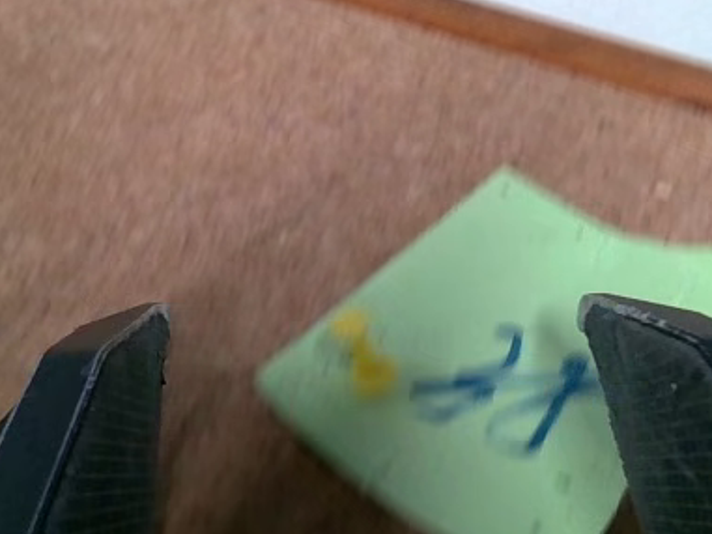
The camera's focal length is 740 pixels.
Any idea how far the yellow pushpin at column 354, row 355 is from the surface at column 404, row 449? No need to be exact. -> roughly 0.02 meters
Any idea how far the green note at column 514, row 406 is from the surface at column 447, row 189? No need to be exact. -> roughly 0.05 meters
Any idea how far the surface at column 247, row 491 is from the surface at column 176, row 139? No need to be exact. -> roughly 0.08 meters
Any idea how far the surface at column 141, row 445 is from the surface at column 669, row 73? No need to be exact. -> roughly 0.16 meters
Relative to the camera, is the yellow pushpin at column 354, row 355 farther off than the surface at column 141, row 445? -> Yep.
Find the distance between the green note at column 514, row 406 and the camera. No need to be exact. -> Roughly 0.11 meters.
